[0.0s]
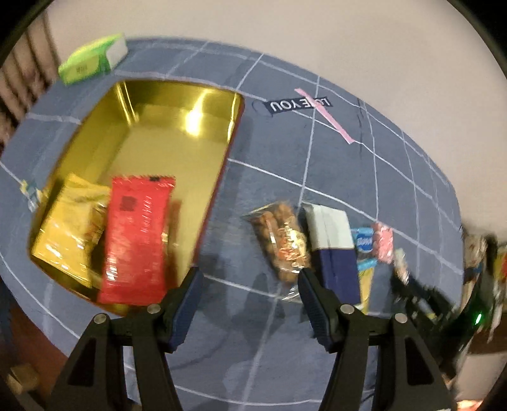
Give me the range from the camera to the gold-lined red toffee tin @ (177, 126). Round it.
8 inches
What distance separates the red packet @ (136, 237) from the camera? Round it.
5 inches
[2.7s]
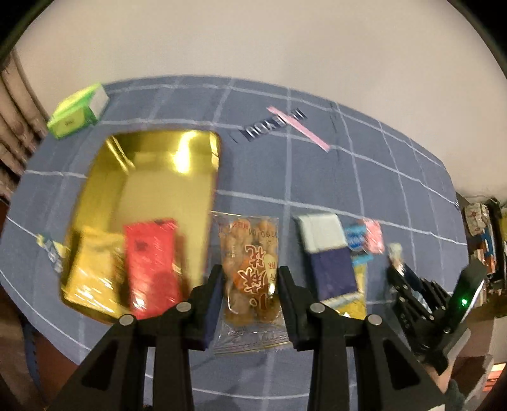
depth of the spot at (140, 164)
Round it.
10 inches
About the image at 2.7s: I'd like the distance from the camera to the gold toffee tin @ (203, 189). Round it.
10 inches
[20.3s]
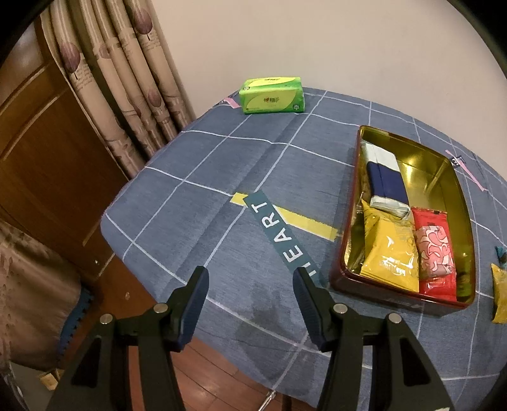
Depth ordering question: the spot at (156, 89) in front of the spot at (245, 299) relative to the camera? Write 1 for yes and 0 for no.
0
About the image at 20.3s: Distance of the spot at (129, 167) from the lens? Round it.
26 inches
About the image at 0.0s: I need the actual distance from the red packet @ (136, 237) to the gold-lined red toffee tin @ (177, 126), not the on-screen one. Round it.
6 inches
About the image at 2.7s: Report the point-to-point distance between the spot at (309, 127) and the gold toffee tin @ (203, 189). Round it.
9 inches
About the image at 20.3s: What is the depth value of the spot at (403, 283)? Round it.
5 inches
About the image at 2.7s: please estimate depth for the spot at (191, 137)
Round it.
9 inches
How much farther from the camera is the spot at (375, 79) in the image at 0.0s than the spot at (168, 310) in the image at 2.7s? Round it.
8 inches
